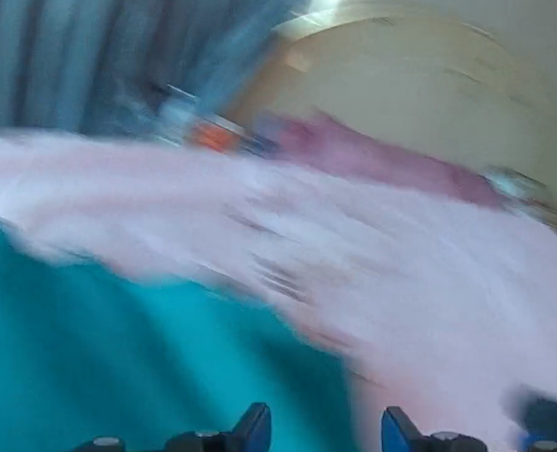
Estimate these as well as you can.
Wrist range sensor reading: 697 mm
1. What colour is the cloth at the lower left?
The cloth is teal.
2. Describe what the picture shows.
A motion-blurred view over a bed with a pale pink cover, a teal cloth in front, a pink pillow and a rounded headboard behind, and gripper tips at the bottom edge.
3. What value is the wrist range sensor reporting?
697 mm
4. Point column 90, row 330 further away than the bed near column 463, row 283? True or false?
false
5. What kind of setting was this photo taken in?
It looks like a bedroom, with the camera looking across a bed.
